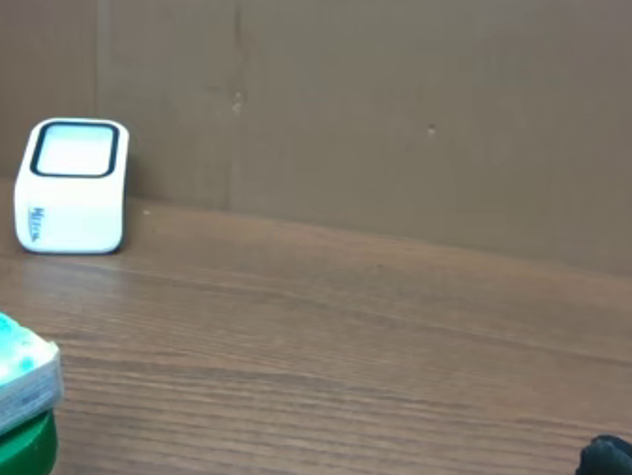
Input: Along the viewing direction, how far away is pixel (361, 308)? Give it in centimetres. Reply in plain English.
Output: Pixel (361, 308) is at a depth of 49.9 centimetres.
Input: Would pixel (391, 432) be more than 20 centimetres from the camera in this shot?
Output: yes
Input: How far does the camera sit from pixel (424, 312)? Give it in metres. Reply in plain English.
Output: From where the picture was taken, pixel (424, 312) is about 0.505 metres away.
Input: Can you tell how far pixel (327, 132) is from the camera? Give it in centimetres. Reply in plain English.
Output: From where the picture was taken, pixel (327, 132) is about 60.3 centimetres away.
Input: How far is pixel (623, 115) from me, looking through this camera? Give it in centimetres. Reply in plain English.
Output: The estimated depth of pixel (623, 115) from the camera is 56.0 centimetres.
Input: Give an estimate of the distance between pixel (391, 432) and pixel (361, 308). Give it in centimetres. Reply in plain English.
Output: Pixel (391, 432) and pixel (361, 308) sit about 14.3 centimetres from each other.
